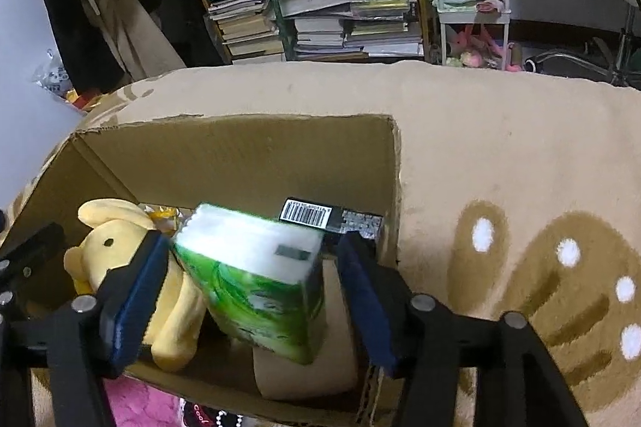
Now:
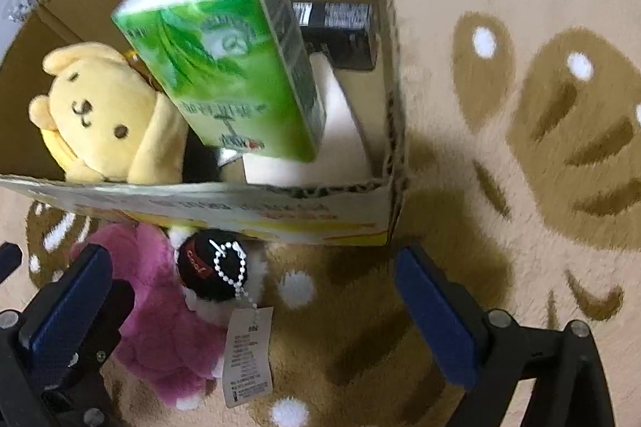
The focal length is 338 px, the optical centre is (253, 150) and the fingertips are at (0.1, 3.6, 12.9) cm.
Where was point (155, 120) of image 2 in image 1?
[180, 301]
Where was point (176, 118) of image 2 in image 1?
[199, 300]
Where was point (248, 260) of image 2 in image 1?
[244, 418]
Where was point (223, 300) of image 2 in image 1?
out of view
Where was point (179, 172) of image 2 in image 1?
[195, 342]
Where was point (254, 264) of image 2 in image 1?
[248, 419]
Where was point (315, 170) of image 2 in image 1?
[310, 370]
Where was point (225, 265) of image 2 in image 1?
[225, 421]
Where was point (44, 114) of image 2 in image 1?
[77, 266]
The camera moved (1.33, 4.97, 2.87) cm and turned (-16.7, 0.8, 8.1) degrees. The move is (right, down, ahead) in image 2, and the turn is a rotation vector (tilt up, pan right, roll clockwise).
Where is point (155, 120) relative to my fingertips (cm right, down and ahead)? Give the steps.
Same point in image 1: (180, 301)
Lens distortion: too large to triangulate
Depth by eye ~ 15.7 cm
Right of the camera = (x - centre x) * depth / focal length = (155 - 253) * 15.7 / 338 = -4.6 cm
Down from the camera = (y - centre y) * depth / focal length = (120 - 150) * 15.7 / 338 = -1.4 cm
From the fingertips = (right, down, depth) - fingertips = (-4.6, -1.4, 15.7) - (0.1, 3.6, 12.9) = (-4.7, -5.0, 2.8) cm
Between the fingers? no
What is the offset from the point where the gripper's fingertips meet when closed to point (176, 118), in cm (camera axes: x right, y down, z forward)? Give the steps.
Same point in image 1: (199, 300)
Lens distortion: too large to triangulate
Depth by eye ~ 16.4 cm
Right of the camera = (x - centre x) * depth / focal length = (176 - 253) * 16.4 / 338 = -3.7 cm
Down from the camera = (y - centre y) * depth / focal length = (118 - 150) * 16.4 / 338 = -1.6 cm
From the fingertips = (right, down, depth) - fingertips = (-3.7, -1.6, 16.4) - (0.1, 3.6, 12.9) = (-3.8, -5.2, 3.5) cm
Between the fingers? no
